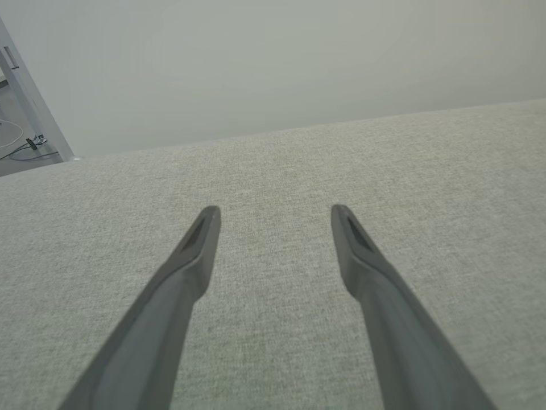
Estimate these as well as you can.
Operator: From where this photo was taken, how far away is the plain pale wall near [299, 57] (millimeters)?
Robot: I'd say 467 millimeters.
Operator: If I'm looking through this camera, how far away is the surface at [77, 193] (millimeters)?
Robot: I'd say 233 millimeters.
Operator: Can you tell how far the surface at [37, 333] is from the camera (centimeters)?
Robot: About 13.4 centimeters.
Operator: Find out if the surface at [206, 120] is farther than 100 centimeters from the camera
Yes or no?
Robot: No
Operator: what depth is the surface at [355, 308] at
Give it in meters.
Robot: The surface at [355, 308] sits about 0.132 meters away.
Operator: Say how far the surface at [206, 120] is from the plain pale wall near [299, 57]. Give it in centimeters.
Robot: 20.4 centimeters
